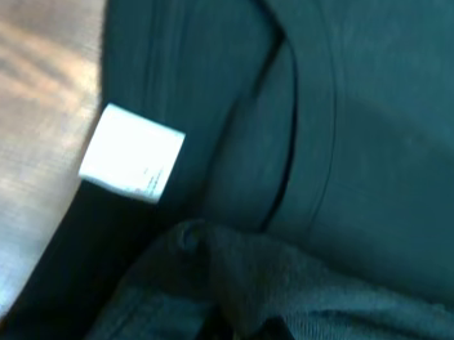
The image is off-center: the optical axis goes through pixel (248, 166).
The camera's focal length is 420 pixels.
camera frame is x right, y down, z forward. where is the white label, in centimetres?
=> (-4.4, -0.6, 16.3)
